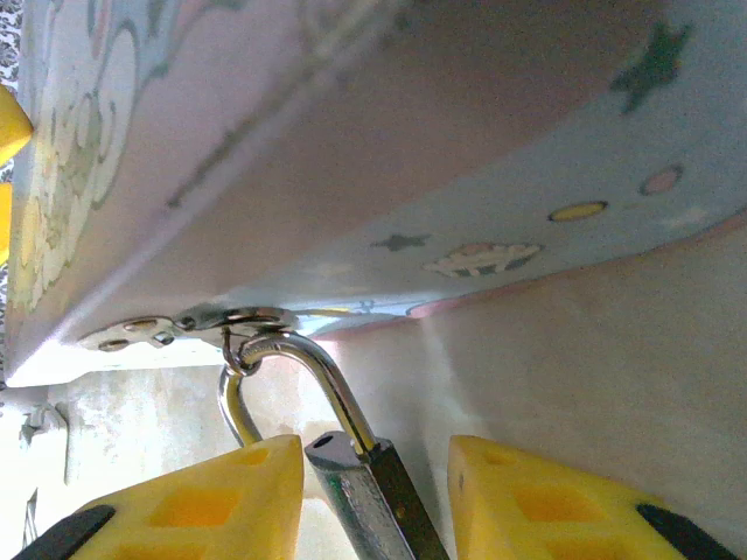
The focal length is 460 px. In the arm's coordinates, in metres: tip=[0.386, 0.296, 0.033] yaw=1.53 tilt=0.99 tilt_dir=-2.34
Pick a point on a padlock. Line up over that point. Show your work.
Padlock: pixel (362, 473)
Going straight down, the gripper lands at: (376, 458)
Error right in the picture ~ -0.003 m
Error up in the picture ~ -0.003 m
Picture right, in the arm's axes = (cos(yaw), sin(yaw)) = (cos(1.53), sin(1.53)) = (0.041, 0.999)
Picture up, in the arm's axes = (-sin(yaw), cos(yaw)) = (-0.999, 0.041)
Move = error right * picture right + error up * picture up = -0.003 * (0.041, 0.999) + (-0.003) * (-0.999, 0.041) = (0.003, -0.003) m
Goal = tip + move = (0.386, 0.296) + (0.003, -0.003) = (0.389, 0.293) m
Distance to move = sqrt(0.003**2 + (-0.003)**2) = 0.004 m
Lined up before the move (within 0.02 m)? 0.004 < 0.02, so yes
